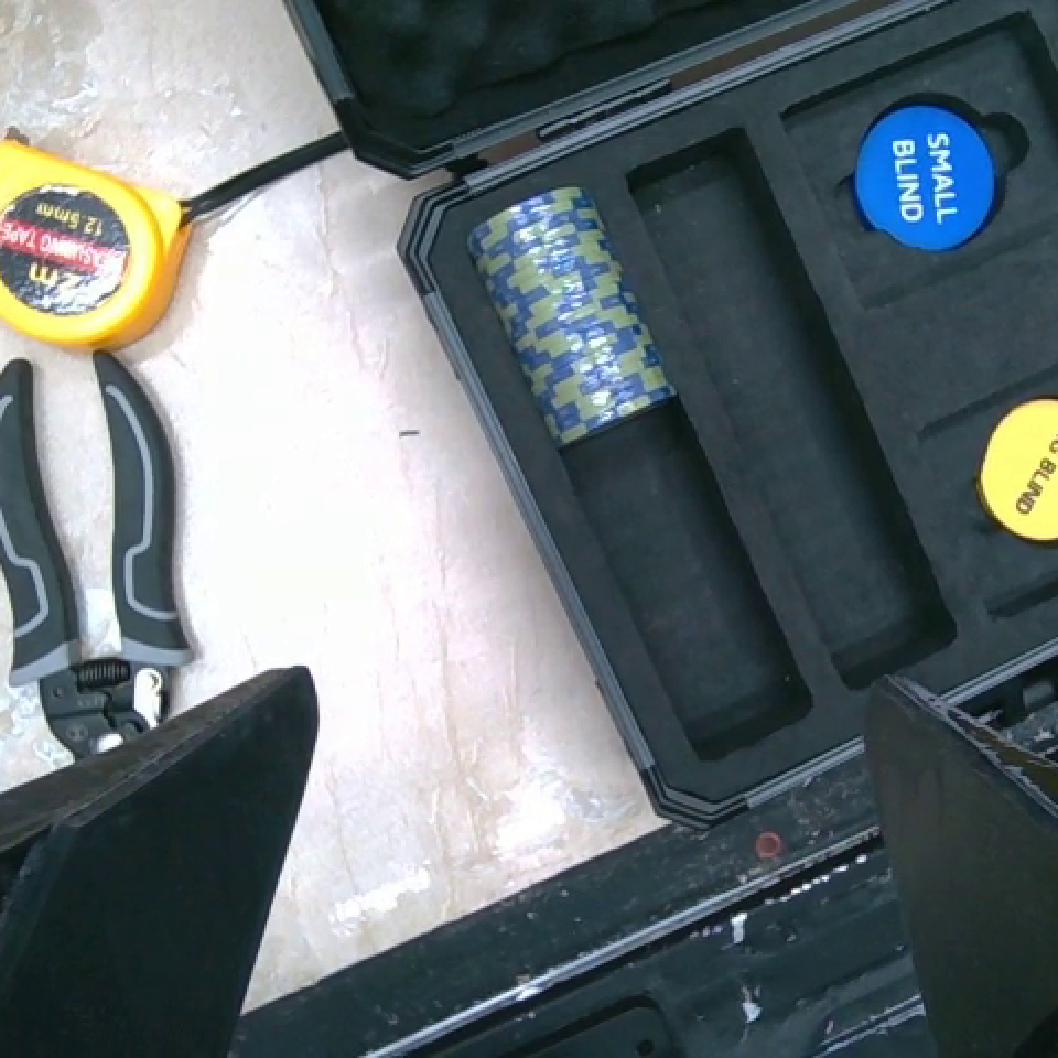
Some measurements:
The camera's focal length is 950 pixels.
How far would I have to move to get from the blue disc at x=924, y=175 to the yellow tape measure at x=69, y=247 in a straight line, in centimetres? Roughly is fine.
Approximately 27 cm
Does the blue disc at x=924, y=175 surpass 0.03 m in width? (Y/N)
Y
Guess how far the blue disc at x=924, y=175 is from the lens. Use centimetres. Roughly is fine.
Approximately 31 cm
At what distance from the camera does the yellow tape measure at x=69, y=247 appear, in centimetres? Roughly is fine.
Approximately 29 cm
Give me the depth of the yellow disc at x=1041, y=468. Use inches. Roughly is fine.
Approximately 13 in
